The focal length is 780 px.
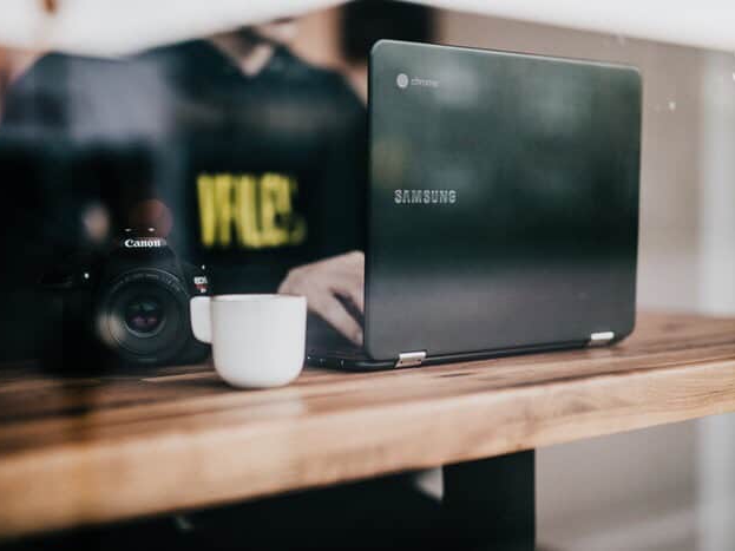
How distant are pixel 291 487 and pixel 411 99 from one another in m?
0.34

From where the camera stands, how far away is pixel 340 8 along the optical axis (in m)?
1.80

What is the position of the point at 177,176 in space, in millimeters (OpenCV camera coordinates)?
(-403, -210, 1661)

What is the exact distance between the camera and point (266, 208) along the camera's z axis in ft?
5.78

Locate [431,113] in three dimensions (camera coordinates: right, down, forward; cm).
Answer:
(5, -14, 66)

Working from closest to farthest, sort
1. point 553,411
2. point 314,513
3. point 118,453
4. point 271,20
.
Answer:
point 118,453, point 553,411, point 314,513, point 271,20

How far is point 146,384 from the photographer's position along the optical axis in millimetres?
604

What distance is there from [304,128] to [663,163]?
2.60ft

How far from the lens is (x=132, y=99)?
5.29 ft

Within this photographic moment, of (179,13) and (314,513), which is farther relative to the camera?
(179,13)

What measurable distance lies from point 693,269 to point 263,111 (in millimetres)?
982

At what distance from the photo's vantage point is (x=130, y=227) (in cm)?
68

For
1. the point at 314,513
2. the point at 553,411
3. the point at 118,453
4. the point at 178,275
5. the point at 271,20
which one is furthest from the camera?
the point at 271,20

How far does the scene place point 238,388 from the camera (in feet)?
1.91

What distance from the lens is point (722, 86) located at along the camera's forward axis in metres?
1.51

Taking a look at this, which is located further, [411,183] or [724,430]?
[724,430]

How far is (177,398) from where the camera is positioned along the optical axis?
21.5 inches

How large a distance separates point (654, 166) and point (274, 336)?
38.2 inches

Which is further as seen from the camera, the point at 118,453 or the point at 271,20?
the point at 271,20

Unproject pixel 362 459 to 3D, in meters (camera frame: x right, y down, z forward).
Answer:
(0.00, 0.12, 0.49)

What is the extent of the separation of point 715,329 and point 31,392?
2.54ft

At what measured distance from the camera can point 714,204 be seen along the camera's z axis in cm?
159

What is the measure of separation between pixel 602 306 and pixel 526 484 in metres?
0.19
